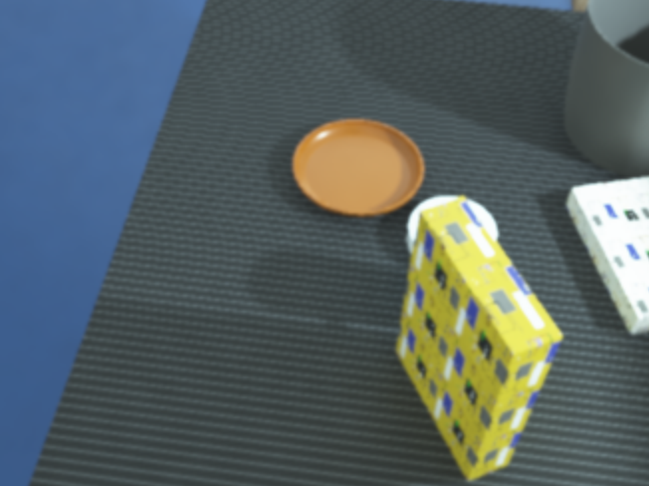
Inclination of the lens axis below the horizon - 51 deg
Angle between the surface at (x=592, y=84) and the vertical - 3 deg
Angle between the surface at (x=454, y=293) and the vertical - 0 deg
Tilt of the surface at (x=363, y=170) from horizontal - 0 deg
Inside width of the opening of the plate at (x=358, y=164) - 16 cm
